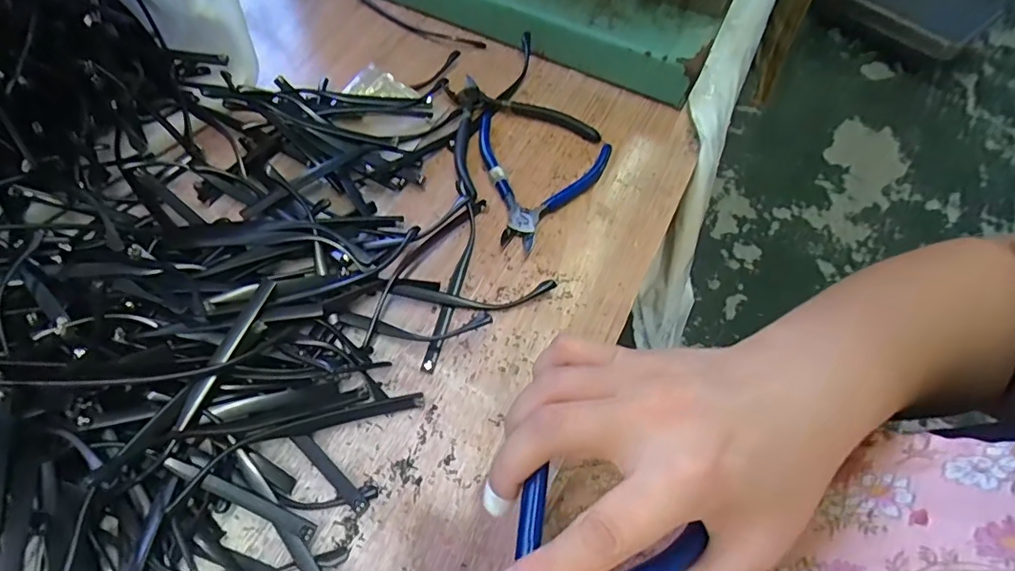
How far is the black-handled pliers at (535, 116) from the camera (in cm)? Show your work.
Opposite edges: (447, 87), (580, 194)
Actual size parallel to the image plane ≈ 13.4 cm
Apparent size = √((580 − 447)² + (194 − 87)²) = 171 px
Focal length ≈ 540 px
Distance = focal length × actual size ÷ apparent size = 540 × 13.4 ÷ 171 = 42.3 cm
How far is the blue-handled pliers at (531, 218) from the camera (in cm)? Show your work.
Opposite edges: (486, 110), (528, 255)
Actual size parallel to the image plane ≈ 11.2 cm
Apparent size = √((528 − 486)² + (255 − 110)²) = 151 px
Distance = focal length × actual size ÷ apparent size = 540 × 11.2 ÷ 151 = 40.1 cm
